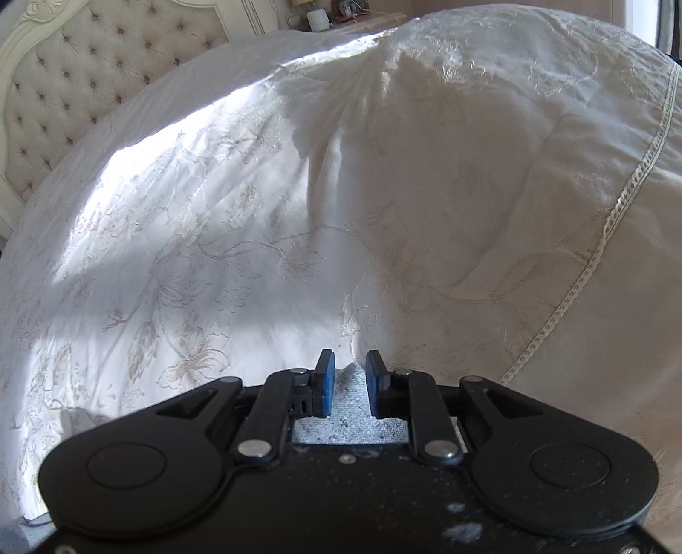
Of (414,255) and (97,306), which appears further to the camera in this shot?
(97,306)

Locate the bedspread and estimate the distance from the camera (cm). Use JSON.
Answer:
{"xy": [256, 214], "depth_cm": 33.3}

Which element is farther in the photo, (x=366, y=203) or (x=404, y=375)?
(x=366, y=203)

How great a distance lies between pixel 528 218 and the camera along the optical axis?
17.4 centimetres

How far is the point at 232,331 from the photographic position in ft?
0.855

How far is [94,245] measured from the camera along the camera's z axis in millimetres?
452

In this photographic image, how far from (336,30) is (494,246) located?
1.520m

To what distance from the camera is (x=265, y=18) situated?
3.870 feet

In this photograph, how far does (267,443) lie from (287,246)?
251 millimetres

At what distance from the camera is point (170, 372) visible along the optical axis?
0.253m

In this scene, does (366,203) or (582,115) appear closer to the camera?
(582,115)

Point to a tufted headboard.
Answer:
(86,63)

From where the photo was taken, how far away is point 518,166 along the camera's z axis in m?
0.179

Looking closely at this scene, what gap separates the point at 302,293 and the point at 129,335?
212 millimetres

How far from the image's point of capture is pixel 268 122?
45.6 cm

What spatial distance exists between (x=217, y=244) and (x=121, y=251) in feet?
0.689

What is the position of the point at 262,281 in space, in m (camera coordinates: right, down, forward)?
(-0.080, 0.000, 0.282)

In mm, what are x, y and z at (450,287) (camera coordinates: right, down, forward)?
(70, 4, 216)

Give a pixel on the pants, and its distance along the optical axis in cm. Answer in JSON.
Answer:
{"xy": [348, 408], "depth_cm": 20.1}

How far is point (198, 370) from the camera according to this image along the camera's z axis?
247mm
